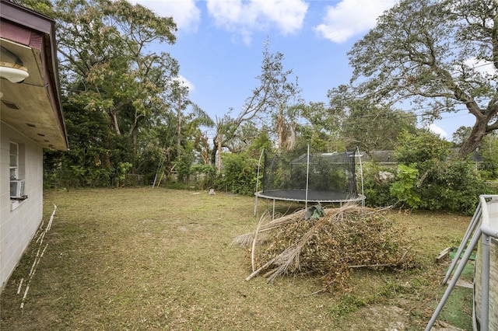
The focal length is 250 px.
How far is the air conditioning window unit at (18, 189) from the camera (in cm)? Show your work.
Edge pixels: (17, 179), (17, 197)
Physical size ≈ 23.6 cm
Apparent size = 197 − 179 = 18 px
Depth = focal length × physical size / apparent size = 250 × 23.6 / 18 = 327.8 cm
